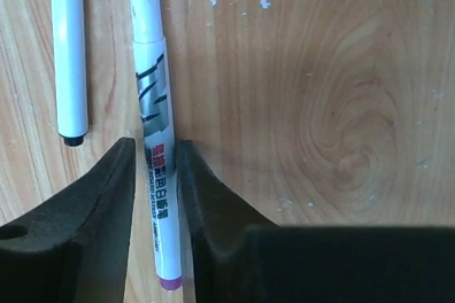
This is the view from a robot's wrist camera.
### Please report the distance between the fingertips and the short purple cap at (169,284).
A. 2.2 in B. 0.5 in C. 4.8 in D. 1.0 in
A. 2.2 in

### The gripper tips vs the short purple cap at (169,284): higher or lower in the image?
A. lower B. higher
B. higher

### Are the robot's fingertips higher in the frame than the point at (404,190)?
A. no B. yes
B. yes

